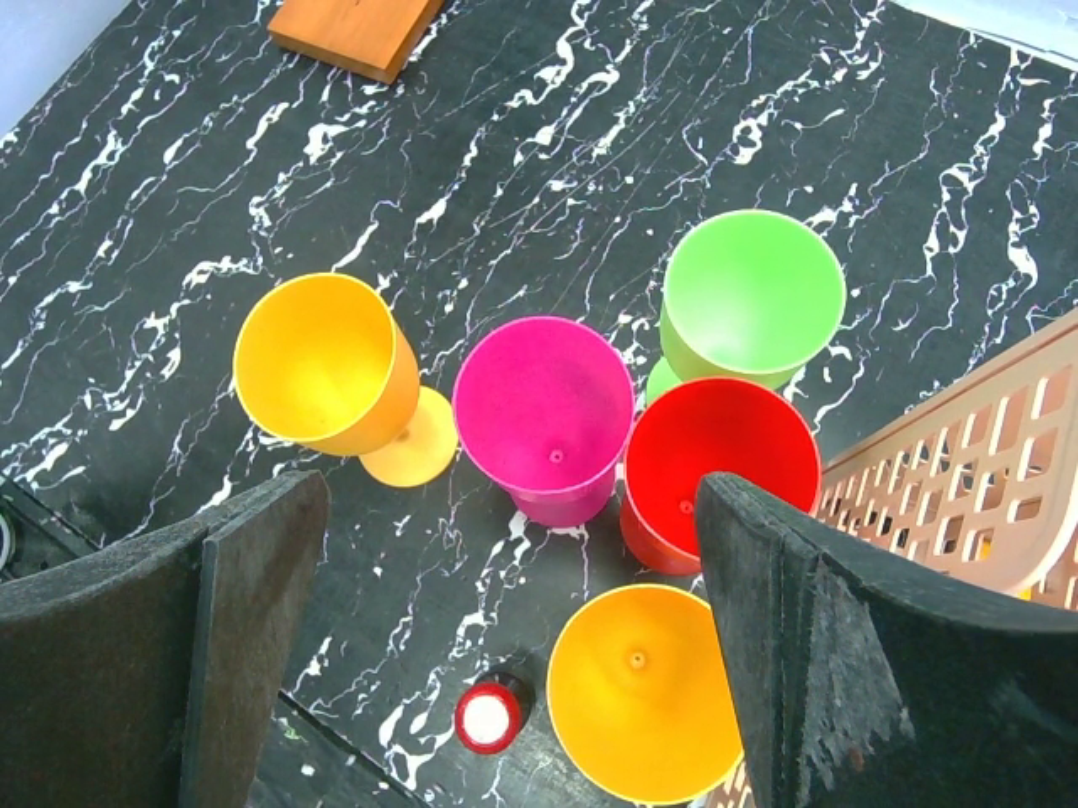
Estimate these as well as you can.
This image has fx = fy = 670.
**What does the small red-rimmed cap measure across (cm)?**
3.6 centimetres

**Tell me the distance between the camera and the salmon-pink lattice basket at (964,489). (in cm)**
23.6 centimetres

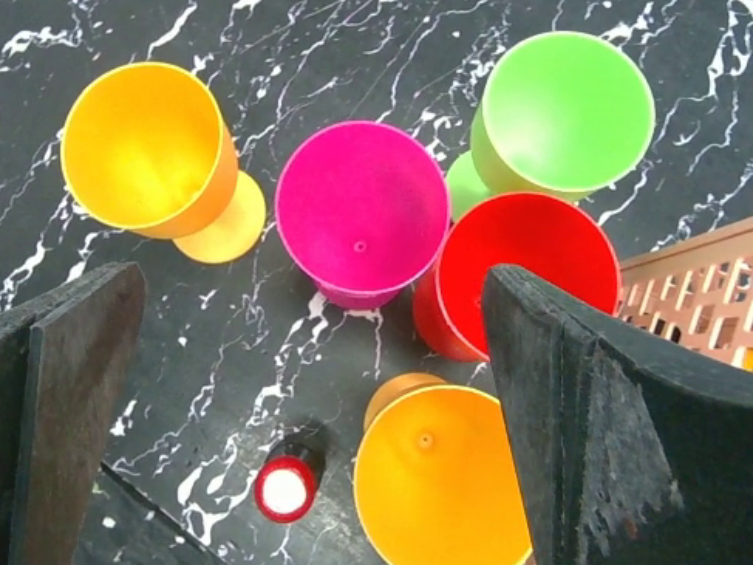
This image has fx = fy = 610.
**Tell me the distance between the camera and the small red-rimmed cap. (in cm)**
34.1 centimetres

